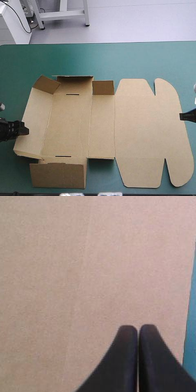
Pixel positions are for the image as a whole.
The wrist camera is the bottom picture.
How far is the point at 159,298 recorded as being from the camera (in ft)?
0.96

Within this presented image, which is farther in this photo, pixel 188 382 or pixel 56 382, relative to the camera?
pixel 56 382

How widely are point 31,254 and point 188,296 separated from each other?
0.494ft

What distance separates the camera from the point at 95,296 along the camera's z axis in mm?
303

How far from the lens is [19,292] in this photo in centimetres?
31.6

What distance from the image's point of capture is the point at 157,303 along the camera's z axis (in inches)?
11.48

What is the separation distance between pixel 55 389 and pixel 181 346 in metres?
0.12

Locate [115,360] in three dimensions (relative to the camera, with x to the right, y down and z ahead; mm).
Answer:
(5, 18, 94)

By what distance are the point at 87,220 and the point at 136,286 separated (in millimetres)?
78

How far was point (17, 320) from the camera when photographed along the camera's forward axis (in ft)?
1.03

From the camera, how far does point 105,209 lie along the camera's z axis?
308 millimetres

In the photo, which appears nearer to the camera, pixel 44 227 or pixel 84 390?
pixel 84 390

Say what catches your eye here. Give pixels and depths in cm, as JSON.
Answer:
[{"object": "box", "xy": [52, 251], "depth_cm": 31.4}]

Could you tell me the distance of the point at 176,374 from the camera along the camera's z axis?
8.5 centimetres

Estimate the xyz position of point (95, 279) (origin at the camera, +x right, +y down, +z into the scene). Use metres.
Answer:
(-0.003, -0.014, 0.304)

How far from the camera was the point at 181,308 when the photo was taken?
28.7 cm

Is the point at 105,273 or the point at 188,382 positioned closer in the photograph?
the point at 188,382

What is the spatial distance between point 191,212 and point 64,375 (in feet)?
0.61
